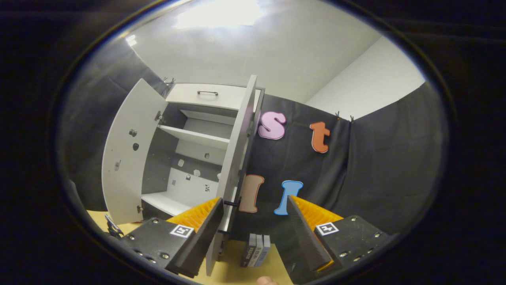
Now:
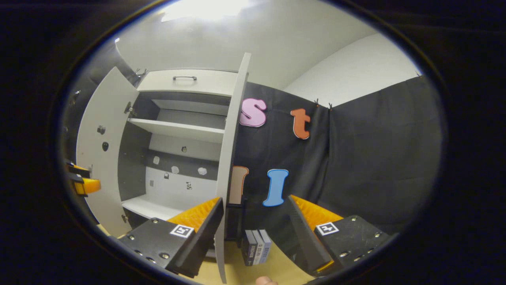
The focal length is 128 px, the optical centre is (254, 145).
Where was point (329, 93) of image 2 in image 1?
[351, 106]
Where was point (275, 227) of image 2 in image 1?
[283, 235]
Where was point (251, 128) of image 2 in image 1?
[270, 141]
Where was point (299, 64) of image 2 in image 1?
[322, 75]
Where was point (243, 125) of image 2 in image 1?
[263, 137]
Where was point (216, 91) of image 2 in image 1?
[235, 106]
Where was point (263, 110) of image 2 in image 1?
[282, 123]
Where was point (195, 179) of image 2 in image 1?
[214, 183]
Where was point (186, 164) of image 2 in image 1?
[207, 168]
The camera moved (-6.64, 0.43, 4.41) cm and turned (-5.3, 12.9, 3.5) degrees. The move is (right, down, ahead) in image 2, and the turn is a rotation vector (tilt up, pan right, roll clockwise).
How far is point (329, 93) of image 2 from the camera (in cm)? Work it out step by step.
Match in image 1: (351, 106)
Lens distortion: too large to triangulate
Depth ≈ 104.3 cm
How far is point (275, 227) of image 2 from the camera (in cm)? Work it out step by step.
Match in image 1: (283, 235)
Lens distortion: too large to triangulate
Depth ≈ 73.8 cm
